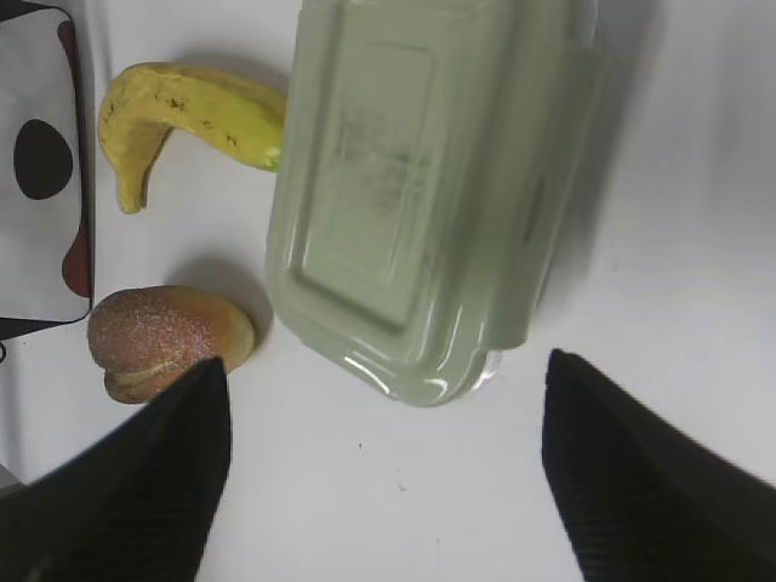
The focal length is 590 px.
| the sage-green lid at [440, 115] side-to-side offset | right 17mm |
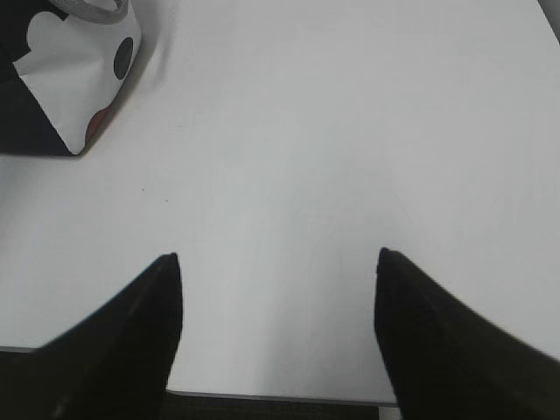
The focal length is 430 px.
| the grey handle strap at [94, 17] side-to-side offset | left 155mm |
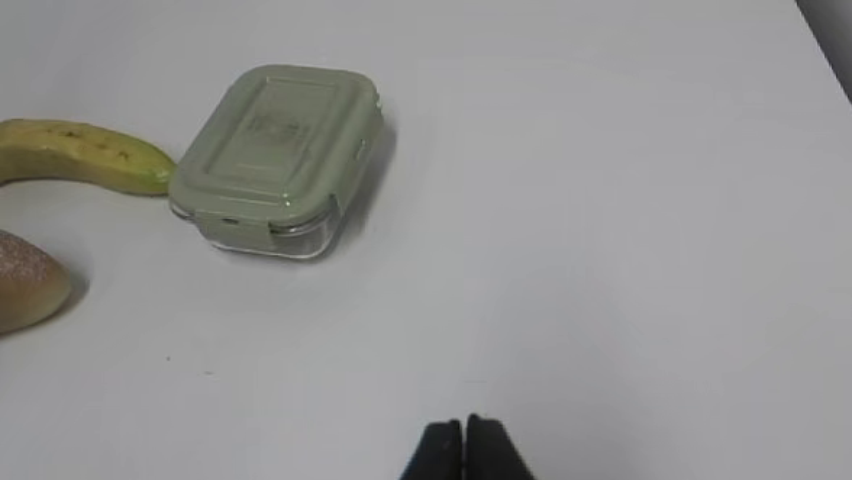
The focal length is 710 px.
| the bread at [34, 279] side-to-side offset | left 241mm |
